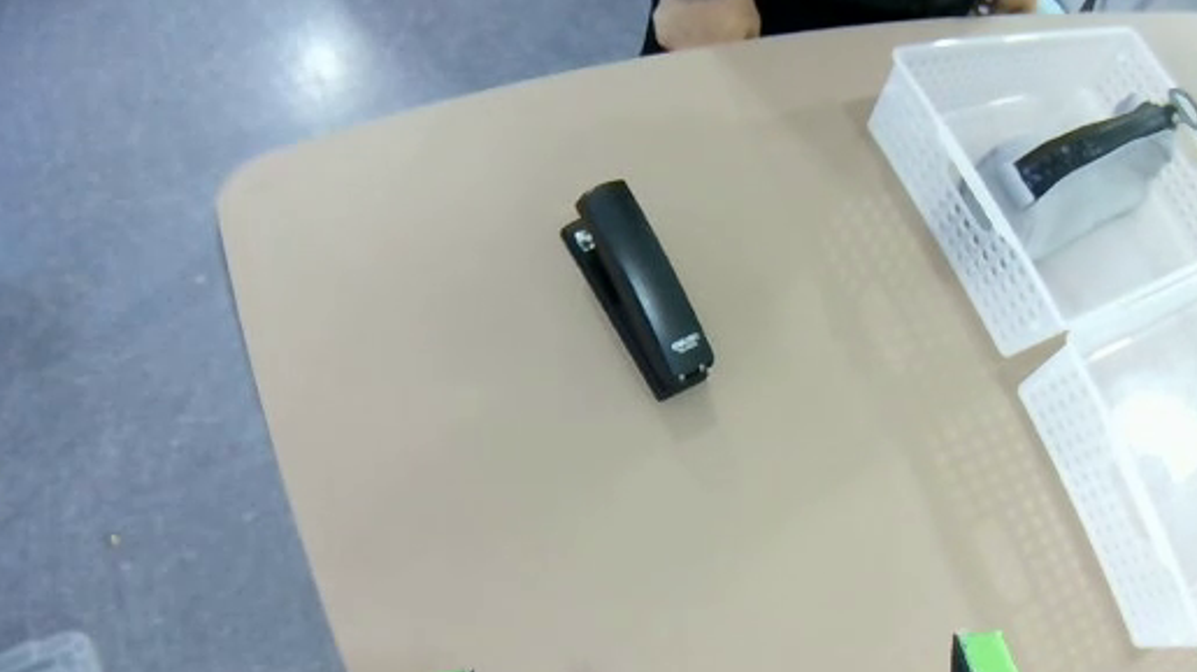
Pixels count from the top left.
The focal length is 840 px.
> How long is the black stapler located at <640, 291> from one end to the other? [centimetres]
12.0 centimeters
